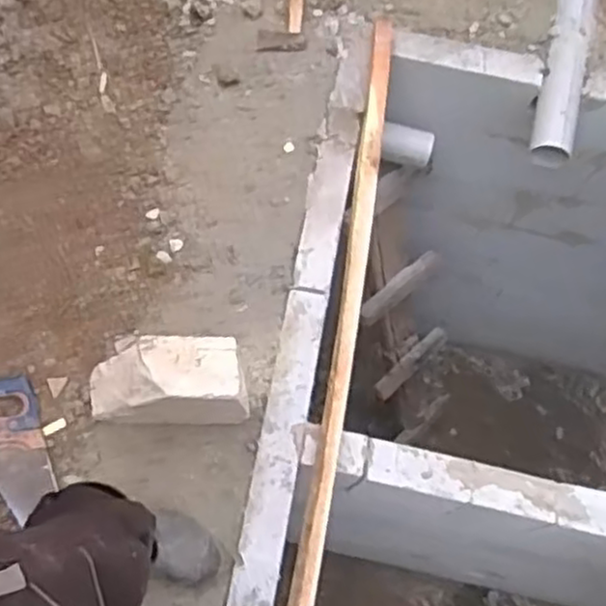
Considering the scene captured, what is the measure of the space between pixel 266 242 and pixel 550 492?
26.36 inches

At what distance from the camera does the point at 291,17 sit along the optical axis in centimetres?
159.6

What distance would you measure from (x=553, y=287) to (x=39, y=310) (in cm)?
154.8

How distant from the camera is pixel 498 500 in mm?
1280

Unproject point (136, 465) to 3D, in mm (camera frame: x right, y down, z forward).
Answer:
(-283, 276, 1255)

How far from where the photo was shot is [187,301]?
4.477ft

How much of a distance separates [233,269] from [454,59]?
2.225 feet

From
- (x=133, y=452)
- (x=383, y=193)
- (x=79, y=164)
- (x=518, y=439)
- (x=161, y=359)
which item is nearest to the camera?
(x=161, y=359)

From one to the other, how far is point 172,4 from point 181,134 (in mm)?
315

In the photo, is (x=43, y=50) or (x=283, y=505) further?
(x=43, y=50)

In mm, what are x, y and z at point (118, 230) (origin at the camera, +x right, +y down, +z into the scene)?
(-346, -136, 1381)

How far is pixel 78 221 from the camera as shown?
4.490ft

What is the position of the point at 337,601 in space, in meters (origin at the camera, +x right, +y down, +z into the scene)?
(0.104, 0.916, 2.291)

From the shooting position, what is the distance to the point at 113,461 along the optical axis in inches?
49.39

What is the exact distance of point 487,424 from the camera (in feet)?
9.233

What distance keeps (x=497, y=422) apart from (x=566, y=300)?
2.232 feet

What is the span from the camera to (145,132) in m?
1.445

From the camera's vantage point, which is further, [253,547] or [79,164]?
[79,164]

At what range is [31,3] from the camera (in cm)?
146.0

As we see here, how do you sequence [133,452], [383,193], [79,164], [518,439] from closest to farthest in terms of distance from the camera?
[133,452]
[79,164]
[383,193]
[518,439]

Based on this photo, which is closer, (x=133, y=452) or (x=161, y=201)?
(x=133, y=452)

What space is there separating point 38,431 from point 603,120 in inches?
51.33

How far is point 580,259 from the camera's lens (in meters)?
2.120
